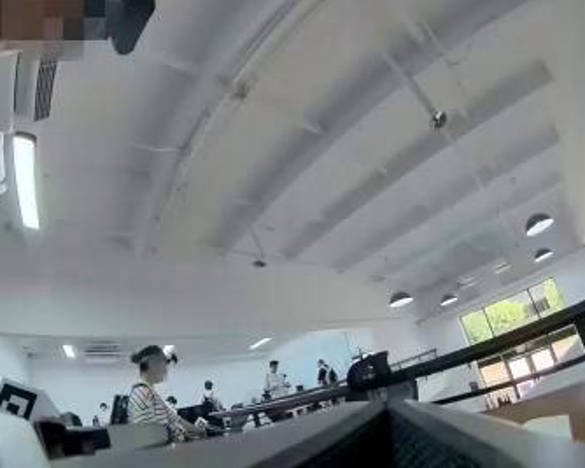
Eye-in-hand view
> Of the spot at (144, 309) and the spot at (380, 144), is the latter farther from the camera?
no
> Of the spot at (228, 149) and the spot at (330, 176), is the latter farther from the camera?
yes
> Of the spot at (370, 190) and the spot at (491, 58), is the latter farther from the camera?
no
